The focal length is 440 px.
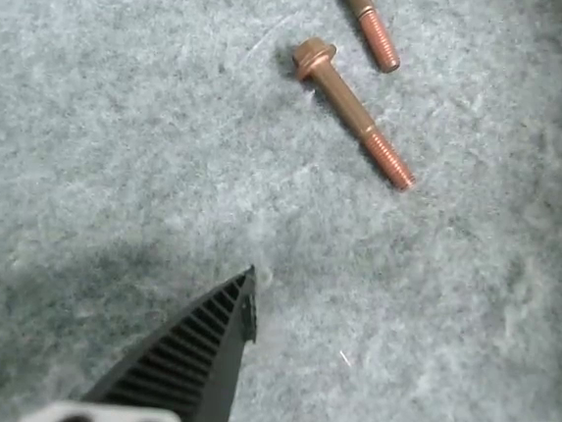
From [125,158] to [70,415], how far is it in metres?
0.120

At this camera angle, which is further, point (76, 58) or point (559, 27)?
point (559, 27)

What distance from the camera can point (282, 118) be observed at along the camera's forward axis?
191mm

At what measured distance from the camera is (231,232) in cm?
17.3

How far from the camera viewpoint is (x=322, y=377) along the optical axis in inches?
6.38

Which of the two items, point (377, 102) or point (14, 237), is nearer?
point (14, 237)

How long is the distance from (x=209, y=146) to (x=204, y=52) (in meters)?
0.046

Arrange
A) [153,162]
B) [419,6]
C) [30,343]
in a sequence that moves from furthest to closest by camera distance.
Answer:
[419,6], [153,162], [30,343]

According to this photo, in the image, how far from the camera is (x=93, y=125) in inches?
7.06

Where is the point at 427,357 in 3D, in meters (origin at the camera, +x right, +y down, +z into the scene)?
(0.055, 0.055, 0.167)

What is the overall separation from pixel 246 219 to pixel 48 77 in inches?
3.97

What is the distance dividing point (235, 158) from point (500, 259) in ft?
0.383

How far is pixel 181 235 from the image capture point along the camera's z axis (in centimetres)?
17.1

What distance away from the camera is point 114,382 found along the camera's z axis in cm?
8.0

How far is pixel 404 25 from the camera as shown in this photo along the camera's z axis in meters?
0.216

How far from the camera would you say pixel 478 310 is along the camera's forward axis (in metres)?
0.175

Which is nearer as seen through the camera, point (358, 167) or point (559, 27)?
point (358, 167)

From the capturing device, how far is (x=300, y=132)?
0.623ft

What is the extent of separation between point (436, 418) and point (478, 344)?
0.032m

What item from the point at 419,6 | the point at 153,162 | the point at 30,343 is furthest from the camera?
the point at 419,6

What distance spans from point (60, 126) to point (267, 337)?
11.6 centimetres

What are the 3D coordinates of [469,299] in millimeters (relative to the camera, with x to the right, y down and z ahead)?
(75, 35, 176)

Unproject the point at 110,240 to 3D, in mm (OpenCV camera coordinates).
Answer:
(-64, 11, 167)
